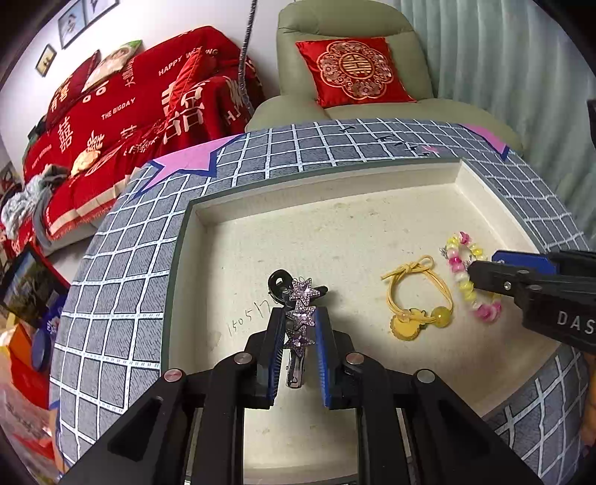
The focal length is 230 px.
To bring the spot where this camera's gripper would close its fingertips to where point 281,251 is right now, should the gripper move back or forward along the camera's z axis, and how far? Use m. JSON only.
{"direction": "forward", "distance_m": 0.049}

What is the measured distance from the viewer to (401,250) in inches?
6.58

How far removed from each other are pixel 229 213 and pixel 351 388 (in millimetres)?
180

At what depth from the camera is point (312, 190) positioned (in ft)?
0.662

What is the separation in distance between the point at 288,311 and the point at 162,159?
40.2 cm

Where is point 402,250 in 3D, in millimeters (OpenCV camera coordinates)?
(80, -4, 168)

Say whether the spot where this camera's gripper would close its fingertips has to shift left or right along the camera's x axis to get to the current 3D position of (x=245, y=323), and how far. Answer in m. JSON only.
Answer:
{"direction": "left", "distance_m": 0.036}

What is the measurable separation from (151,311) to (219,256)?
7.7 centimetres

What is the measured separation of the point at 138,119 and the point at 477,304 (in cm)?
163.2

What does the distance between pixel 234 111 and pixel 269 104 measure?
12.5 centimetres

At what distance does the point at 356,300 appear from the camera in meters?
0.147

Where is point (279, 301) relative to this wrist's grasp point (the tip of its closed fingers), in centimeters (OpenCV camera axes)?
(-1.2, -0.7, 0.6)

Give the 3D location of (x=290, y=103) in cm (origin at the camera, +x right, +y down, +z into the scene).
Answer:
(-3.1, -47.7, 60.8)

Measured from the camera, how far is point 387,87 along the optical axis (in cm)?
68.9

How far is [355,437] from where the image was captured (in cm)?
9.5

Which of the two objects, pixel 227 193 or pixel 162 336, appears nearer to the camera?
pixel 162 336

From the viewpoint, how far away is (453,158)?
19.4cm

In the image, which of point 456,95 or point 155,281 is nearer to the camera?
point 155,281

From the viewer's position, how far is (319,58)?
67.0cm

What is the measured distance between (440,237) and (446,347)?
0.096 m

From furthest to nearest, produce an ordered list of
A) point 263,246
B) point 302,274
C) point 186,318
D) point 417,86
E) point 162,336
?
1. point 417,86
2. point 263,246
3. point 302,274
4. point 186,318
5. point 162,336

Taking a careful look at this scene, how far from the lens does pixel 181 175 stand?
0.959 ft

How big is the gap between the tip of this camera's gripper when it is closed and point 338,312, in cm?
2.8

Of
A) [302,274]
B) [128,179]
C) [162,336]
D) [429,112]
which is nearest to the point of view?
[162,336]

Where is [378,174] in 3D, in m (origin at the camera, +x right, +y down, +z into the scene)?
(0.073, -0.076, 0.199)

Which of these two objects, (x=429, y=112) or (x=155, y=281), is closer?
(x=155, y=281)

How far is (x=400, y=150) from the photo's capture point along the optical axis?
0.882ft
